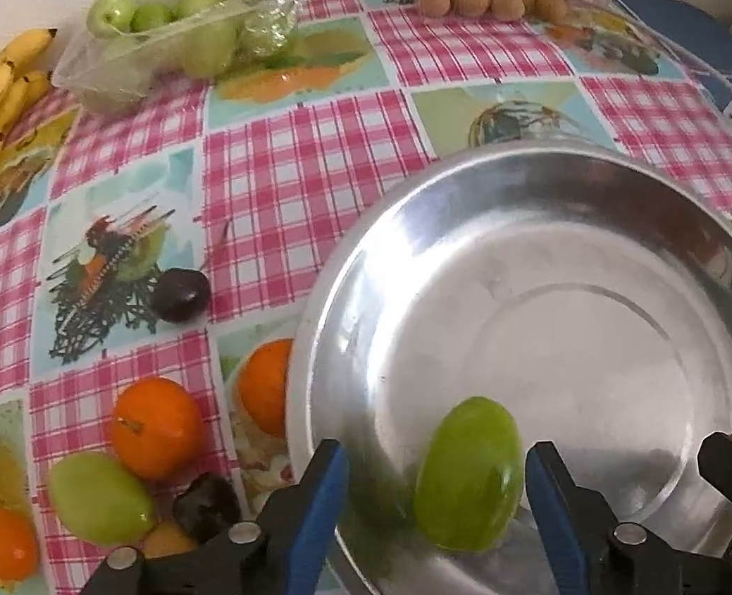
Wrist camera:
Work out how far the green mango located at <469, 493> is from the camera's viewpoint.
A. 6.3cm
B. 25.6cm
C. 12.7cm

C

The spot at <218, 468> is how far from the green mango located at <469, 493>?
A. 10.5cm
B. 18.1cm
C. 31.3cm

A

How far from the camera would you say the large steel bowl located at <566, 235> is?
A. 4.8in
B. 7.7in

B

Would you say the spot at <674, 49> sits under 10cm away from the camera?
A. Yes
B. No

B

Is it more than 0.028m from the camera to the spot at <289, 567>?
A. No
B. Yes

B

